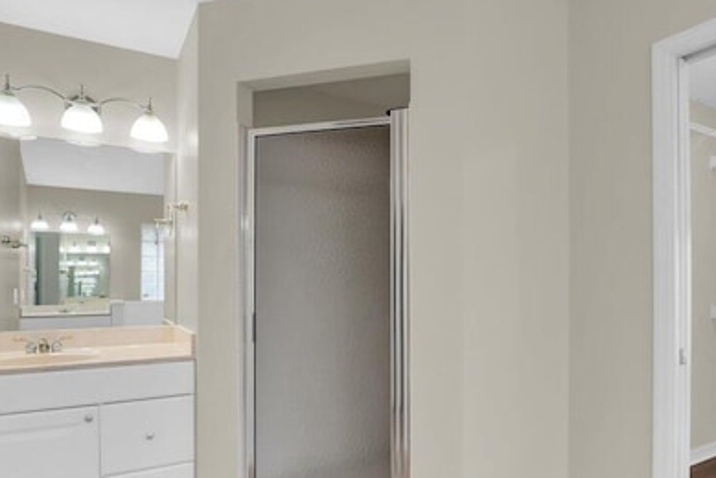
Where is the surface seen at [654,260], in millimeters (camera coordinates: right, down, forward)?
(1125, 85, 1841)

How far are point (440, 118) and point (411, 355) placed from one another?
0.94 metres

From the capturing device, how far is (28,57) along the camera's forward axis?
264 centimetres

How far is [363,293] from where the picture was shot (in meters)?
2.21

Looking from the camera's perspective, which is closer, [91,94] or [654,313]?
[654,313]

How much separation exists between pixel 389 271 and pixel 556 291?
75 cm

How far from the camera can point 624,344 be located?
6.31 ft

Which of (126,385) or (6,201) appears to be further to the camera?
(6,201)

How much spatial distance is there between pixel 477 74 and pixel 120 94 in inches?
76.4

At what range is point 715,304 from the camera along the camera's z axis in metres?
3.42

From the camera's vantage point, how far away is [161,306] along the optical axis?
279 centimetres

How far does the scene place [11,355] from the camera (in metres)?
2.38

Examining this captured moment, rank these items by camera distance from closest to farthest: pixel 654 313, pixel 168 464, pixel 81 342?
1. pixel 654 313
2. pixel 168 464
3. pixel 81 342

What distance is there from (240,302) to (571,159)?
161cm

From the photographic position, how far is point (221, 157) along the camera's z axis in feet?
7.51

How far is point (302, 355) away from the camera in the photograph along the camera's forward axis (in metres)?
2.26

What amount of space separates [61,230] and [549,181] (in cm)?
245

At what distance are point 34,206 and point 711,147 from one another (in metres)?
4.32

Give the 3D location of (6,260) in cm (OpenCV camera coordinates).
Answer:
(-174, 12, 252)

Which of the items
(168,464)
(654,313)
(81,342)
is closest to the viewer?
(654,313)

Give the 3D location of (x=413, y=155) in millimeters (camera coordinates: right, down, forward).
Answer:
(225, -327, 2020)

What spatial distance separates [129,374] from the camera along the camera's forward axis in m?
2.15

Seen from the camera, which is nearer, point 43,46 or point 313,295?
point 313,295
